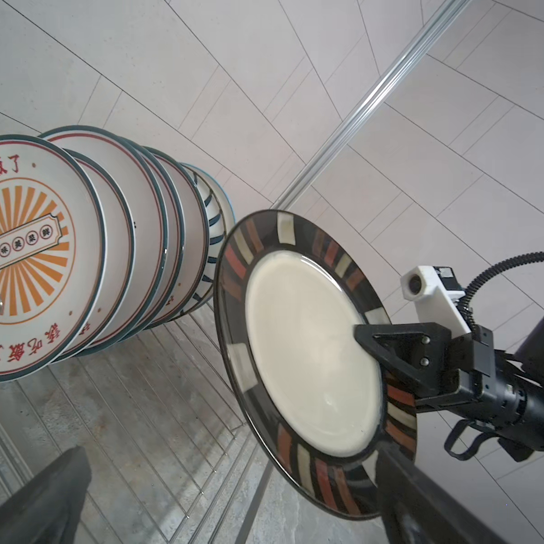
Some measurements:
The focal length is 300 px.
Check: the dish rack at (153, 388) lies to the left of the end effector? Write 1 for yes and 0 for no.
1
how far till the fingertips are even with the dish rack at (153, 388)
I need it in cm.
23.4 centimetres
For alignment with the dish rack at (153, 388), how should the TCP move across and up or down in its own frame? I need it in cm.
9.5 centimetres left / 19.0 centimetres down
